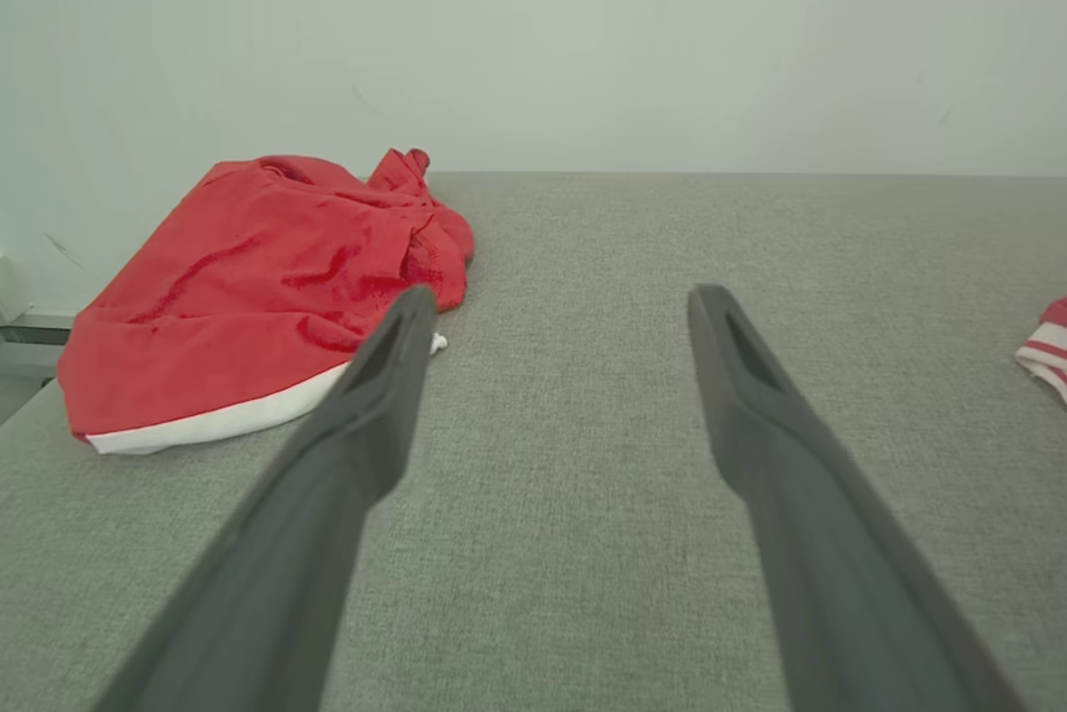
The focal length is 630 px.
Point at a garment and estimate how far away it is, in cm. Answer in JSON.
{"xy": [215, 340], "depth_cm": 27.9}
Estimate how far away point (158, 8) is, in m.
0.63
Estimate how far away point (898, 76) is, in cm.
58.2
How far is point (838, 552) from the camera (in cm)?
7.1
